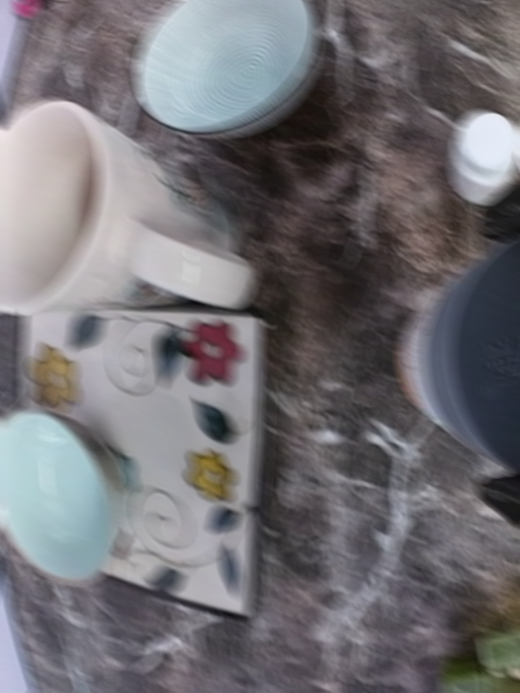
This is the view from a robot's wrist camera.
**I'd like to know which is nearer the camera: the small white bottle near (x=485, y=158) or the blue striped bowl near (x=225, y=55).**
The small white bottle

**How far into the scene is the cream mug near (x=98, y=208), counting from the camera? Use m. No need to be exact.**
About 0.15 m

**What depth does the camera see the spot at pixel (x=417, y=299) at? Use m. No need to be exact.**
About 0.24 m

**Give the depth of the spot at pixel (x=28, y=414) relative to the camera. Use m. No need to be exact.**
About 0.26 m

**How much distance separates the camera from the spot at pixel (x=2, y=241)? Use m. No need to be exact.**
About 0.19 m

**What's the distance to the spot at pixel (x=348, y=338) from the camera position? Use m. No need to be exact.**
About 0.26 m

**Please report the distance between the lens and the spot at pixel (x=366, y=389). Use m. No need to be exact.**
About 0.26 m

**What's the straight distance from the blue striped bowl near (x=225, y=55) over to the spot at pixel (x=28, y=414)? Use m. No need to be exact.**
About 0.26 m

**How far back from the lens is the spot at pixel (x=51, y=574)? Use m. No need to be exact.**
About 0.26 m

